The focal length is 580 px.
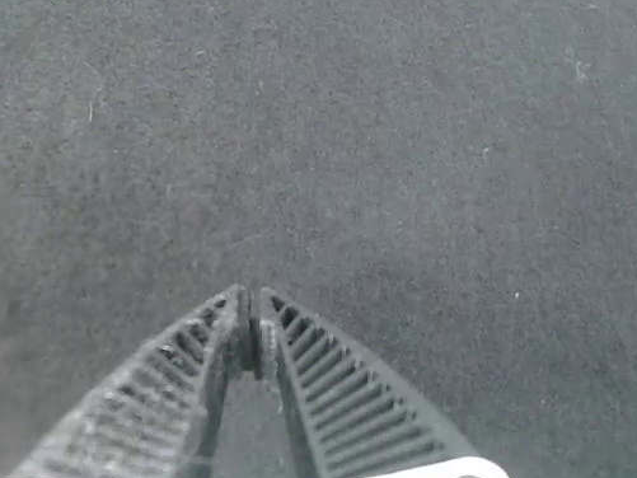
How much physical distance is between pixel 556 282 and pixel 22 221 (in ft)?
0.53

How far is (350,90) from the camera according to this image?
194 mm

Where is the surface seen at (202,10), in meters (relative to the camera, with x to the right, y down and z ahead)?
(-0.040, -0.078, 0.196)

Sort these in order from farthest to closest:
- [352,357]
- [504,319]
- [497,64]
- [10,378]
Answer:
[497,64]
[504,319]
[10,378]
[352,357]

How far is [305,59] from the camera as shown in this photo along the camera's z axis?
19.5 cm

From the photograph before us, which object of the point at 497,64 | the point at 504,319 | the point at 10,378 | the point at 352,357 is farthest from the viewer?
the point at 497,64

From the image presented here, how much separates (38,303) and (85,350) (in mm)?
19

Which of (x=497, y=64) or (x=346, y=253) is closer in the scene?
(x=346, y=253)

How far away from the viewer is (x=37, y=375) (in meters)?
0.16

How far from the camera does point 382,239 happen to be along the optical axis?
7.10 inches

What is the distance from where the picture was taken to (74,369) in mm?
158

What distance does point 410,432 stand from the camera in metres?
0.09

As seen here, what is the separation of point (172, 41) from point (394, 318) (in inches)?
4.57

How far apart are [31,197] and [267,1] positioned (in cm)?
10.2

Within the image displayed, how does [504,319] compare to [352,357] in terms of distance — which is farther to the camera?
[504,319]

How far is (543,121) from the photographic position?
200mm

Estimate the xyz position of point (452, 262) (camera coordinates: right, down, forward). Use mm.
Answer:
(41, 7, 181)

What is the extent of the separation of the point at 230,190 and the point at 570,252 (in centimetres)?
10.9

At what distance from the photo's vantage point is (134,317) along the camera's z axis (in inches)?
6.46

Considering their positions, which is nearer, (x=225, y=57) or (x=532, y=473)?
(x=532, y=473)

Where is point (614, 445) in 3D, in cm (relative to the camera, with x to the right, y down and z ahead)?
(8.5, 5.9, 17.1)

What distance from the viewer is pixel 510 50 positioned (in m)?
0.21

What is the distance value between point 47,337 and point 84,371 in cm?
1.4
